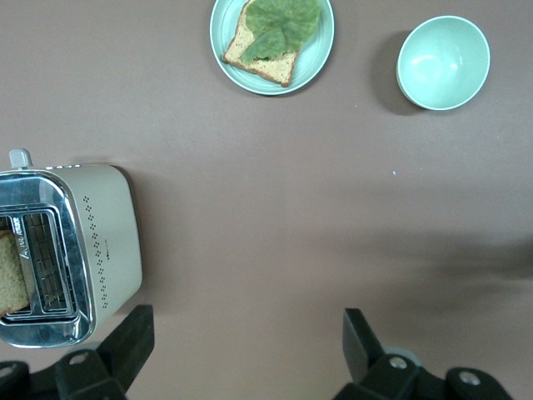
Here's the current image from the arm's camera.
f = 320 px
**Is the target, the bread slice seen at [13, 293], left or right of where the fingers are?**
Left.

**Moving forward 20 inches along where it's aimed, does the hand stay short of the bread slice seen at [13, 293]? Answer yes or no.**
No.

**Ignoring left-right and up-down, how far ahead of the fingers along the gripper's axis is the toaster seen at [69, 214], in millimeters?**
Around 263 millimeters.

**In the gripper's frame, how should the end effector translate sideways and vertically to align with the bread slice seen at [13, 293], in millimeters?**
Left by 342 millimeters and down by 86 millimeters.

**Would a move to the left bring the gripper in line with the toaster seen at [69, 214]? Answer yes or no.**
Yes.

